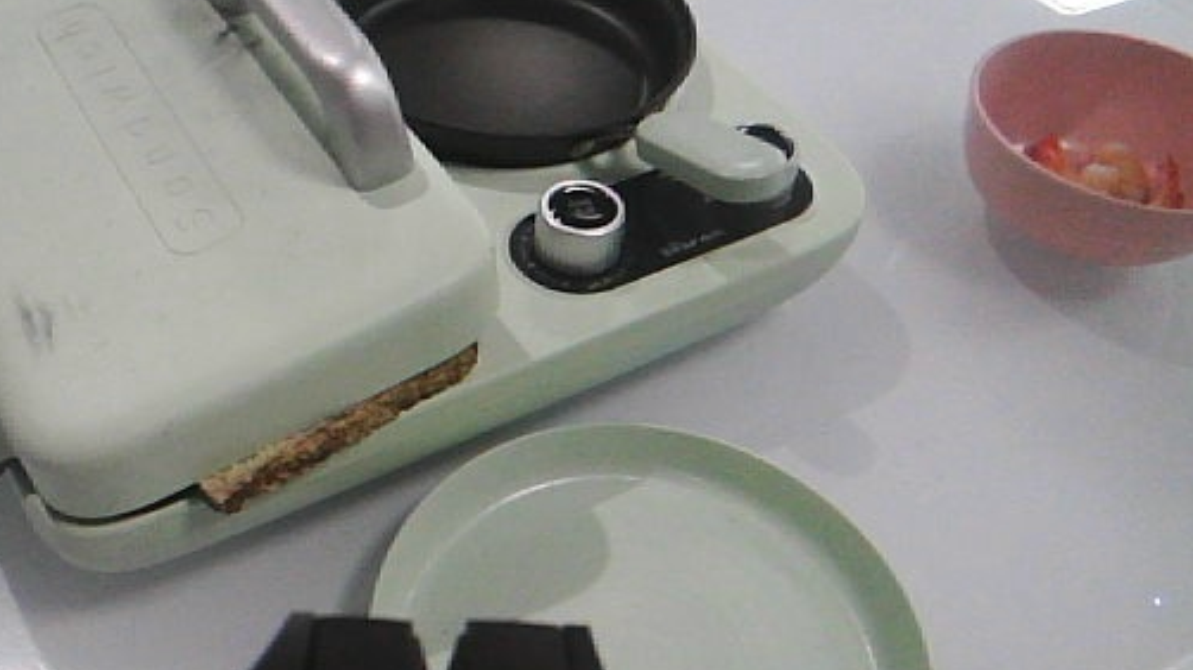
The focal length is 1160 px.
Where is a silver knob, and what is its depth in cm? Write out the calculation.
Location: (578, 222)
Opposite edges: (571, 275), (587, 181)
Apparent span = sqrt((587 - 571)**2 + (275 - 181)**2) = 95 px
Physical span ~ 3.7 cm
Distance = focal length * physical span / apparent span = 1160 * 3.7 / 95 = 45.2 cm
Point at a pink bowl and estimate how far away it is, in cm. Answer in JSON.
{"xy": [1091, 89], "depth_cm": 56.2}
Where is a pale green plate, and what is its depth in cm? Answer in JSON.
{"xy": [759, 637], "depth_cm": 40.5}
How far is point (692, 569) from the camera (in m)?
0.421
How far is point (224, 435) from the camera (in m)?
0.354
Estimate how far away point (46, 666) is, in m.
0.398
